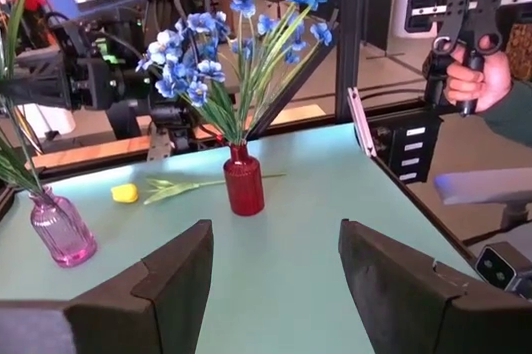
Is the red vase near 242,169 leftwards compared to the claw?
yes
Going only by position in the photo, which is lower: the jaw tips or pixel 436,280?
pixel 436,280
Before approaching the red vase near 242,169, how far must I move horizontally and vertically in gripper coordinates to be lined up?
2.1 centimeters left, 10.4 centimeters down
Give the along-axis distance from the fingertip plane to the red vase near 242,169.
37.7 centimeters
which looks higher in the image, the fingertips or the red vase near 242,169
the red vase near 242,169
